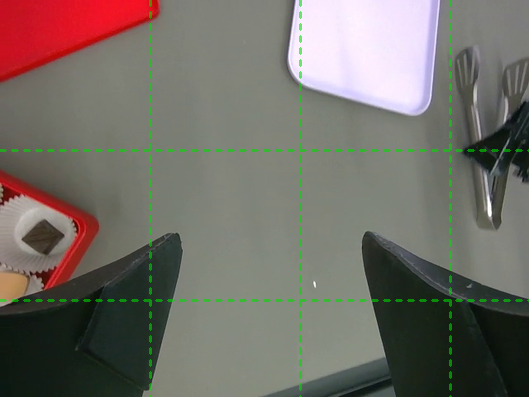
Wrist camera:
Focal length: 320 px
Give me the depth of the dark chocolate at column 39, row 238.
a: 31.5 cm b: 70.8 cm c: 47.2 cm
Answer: a
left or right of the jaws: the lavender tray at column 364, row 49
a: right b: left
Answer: a
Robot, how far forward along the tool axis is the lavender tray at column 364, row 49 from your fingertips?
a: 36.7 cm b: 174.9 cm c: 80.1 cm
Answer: a
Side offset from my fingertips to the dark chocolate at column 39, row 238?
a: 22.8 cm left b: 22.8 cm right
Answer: a
